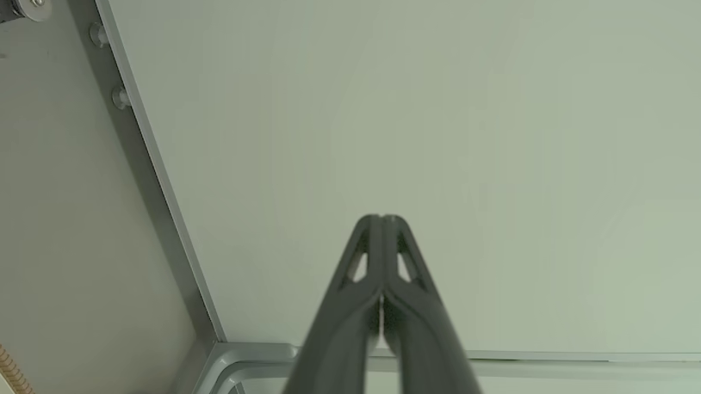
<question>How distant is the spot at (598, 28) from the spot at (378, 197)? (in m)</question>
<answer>0.386 metres</answer>
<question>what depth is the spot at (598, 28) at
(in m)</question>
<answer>0.510 metres</answer>
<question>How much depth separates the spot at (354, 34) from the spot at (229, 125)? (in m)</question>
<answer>0.095 metres</answer>
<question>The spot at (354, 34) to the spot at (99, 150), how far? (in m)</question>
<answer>0.450 metres</answer>
